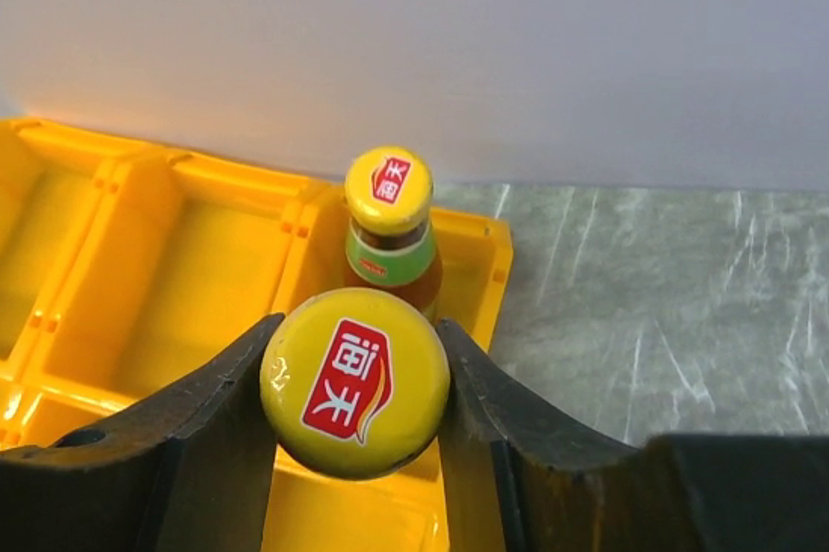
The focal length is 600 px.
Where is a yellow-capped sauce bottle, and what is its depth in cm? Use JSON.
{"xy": [390, 245], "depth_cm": 23.9}
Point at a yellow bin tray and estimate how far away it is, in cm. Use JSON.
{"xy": [71, 269], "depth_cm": 34.0}
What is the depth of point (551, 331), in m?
0.394
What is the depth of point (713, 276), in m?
0.398
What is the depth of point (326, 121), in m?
0.381
